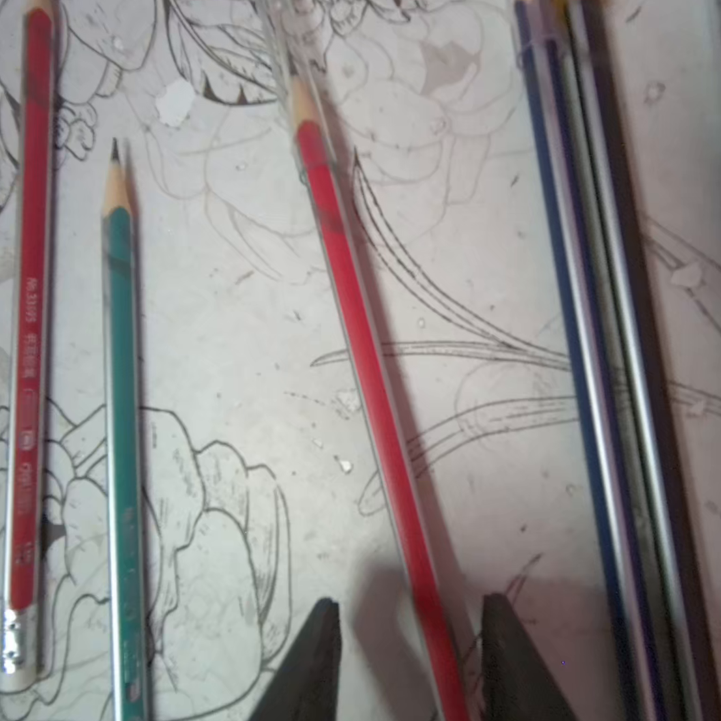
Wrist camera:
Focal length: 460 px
1. TCP to the red pencil @ (20, 637), side/vertical/depth components (mm)? A rough figure will do. Say it as you would aloud.
Ninety-nine millimetres to the left, twenty-two millimetres down, twelve millimetres forward.
2. Estimate the left/right move needed to align the gripper with the teal pencil @ (116, 219). (in mm) A rough figure will do. Say it as you would aloud.
Seventy-five millimetres to the left.
3. How far forward, along the gripper's axis, is the teal pencil @ (116, 219) from the tips of the jaws (mm)? A rough figure will do. Say it as you would aloud.
Fifty-seven millimetres.
